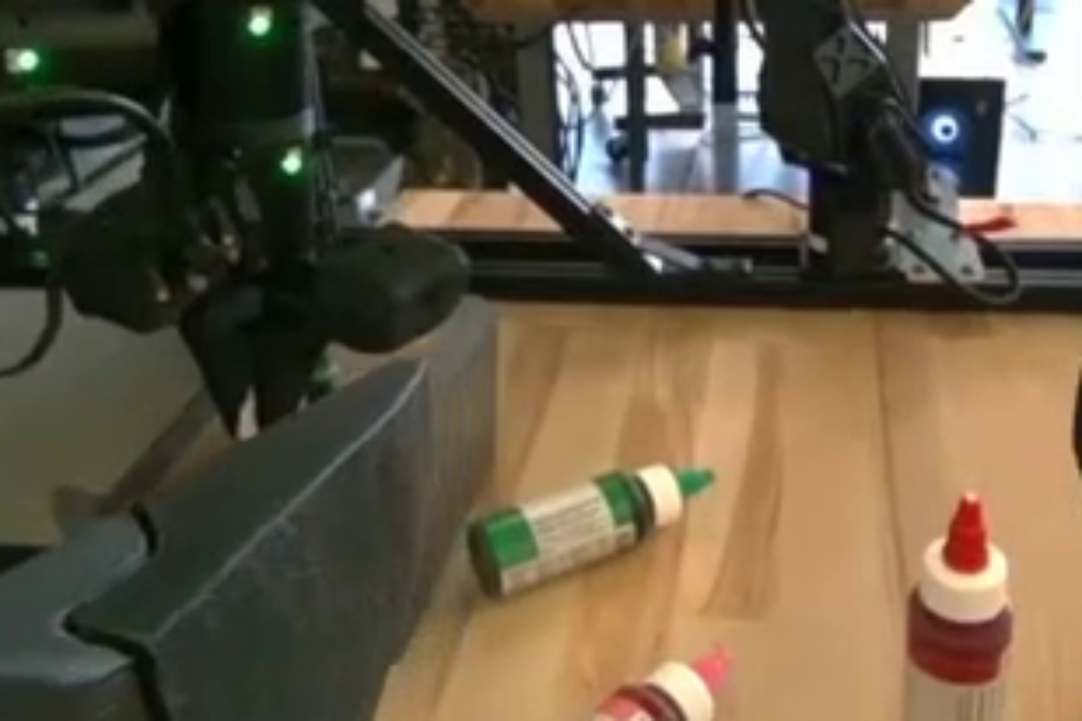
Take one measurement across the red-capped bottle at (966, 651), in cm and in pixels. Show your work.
Actual size ≈ 3.4 cm
Endpoints: (903, 645), (1008, 656)
Apparent size = √((1008 − 903)² + (656 − 645)²) = 106 px
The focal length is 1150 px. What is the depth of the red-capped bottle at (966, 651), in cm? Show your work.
Depth = focal length × actual size ÷ apparent size = 1150 × 3.4 ÷ 106 = 36.9 cm
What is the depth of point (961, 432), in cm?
60.7
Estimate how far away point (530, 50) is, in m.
1.819
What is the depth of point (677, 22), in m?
1.718
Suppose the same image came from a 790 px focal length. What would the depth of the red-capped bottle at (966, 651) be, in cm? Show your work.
Depth = focal length × actual size ÷ apparent size = 790 × 3.4 ÷ 106 = 25.3 cm
